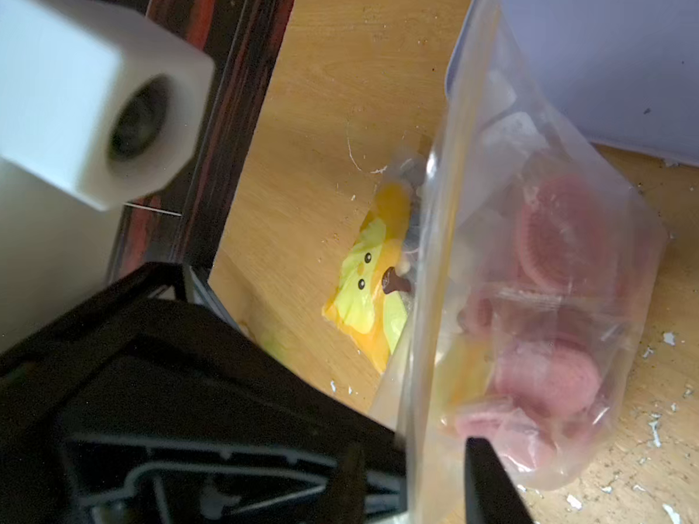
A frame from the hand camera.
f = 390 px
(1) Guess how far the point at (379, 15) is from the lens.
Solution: 42.3 cm
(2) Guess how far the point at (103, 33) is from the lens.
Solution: 6.7 cm
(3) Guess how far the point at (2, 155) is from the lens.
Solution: 7.4 cm
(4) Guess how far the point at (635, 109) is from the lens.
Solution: 20.9 cm
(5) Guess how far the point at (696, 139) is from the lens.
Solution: 18.3 cm
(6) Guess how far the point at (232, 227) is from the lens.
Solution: 63.6 cm
